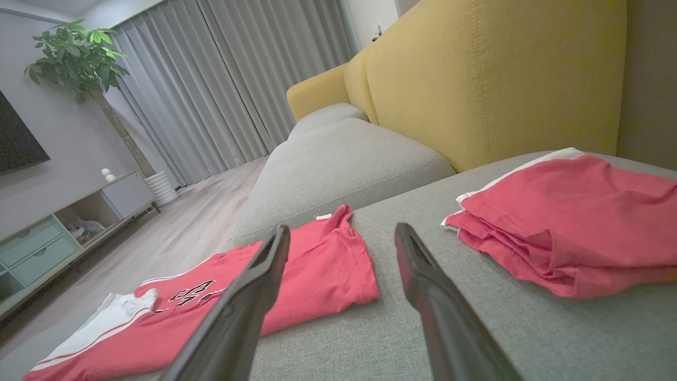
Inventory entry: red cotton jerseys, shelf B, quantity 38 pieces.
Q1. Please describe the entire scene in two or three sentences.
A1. Two dark gripper fingers extend over a grey upholstered seat, with a red and white garment laid out on the left and folded red fabric on the right. A yellow backrest rises behind the seat. In the background are grey curtains, a potted plant, a low cabinet and a pale wood floor.

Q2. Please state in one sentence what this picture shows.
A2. The picture shows a robotic or hand-held gripper above a grey sofa seat on which red and white garments are lying, with a living room in the background.

Q3. Kindly provide the distance between the garment at 317,270 and the surface at 290,287.
A3. about 3.1 cm

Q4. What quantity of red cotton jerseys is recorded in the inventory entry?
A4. The recorded quantity is 38 pieces.

Q5. What's the distance to the yellow backrest at 476,79 from the camera position?
A5. about 46.2 cm

Q6. How far into the scene is the garment at 317,270, counting from the camera?
A6. about 25.8 cm

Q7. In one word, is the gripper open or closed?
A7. Open

